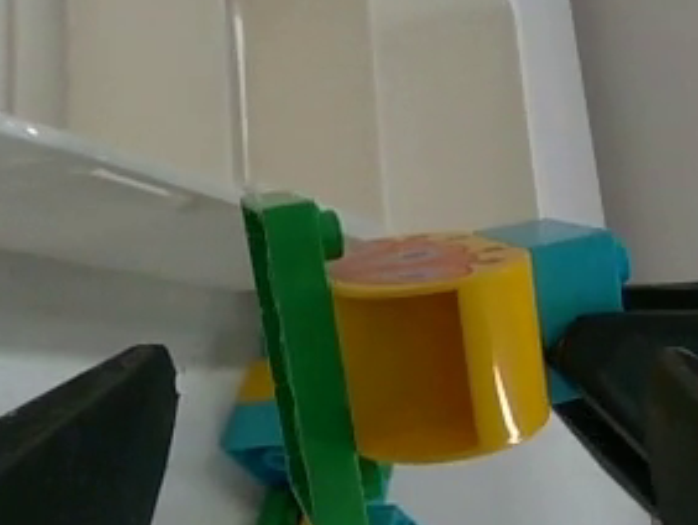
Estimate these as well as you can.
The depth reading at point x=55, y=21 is 32 cm.
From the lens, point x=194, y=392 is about 35 cm away.
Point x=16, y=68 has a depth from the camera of 30 cm.
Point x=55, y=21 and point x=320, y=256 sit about 19 cm from each other.
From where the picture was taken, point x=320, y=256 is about 17 cm away.
